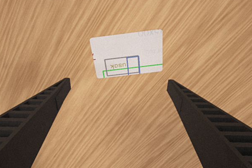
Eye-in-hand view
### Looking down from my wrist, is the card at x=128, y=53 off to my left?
No

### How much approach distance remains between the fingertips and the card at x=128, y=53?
Around 6.2 centimeters forward.

